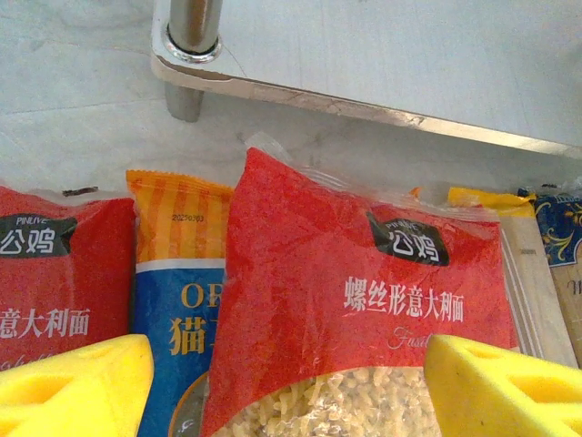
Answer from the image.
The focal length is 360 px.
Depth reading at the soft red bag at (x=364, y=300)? Around 14.7 centimetres.
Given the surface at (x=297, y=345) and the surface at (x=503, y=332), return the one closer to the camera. The surface at (x=297, y=345).
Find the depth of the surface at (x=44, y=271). Around 15.5 centimetres.
